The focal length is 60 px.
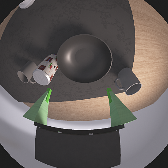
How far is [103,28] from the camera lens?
15.1 centimetres

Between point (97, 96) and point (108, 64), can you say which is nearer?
point (108, 64)

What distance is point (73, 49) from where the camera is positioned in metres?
0.208

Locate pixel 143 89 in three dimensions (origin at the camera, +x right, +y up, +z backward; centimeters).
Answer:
(188.7, -16.9, -138.4)

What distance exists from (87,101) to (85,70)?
1609 millimetres

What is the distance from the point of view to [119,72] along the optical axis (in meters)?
0.280

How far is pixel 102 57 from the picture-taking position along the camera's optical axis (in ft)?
0.724

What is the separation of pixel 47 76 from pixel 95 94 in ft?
1.107

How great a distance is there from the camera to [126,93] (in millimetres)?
254

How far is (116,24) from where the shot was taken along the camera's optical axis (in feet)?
0.425

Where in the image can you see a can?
(46, 70)

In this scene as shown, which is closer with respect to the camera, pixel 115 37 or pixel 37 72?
pixel 37 72

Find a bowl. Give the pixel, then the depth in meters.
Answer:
[84,58], 0.241 meters

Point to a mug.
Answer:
(128, 81)

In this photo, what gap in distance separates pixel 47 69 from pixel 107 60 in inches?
7.96

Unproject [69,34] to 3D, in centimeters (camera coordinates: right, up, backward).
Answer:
(-5.0, 17.0, -17.3)

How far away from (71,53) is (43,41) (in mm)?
130

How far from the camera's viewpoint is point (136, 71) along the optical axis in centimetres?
96.8

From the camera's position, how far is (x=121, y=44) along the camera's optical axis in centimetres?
18.5

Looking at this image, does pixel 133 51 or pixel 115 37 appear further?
pixel 133 51
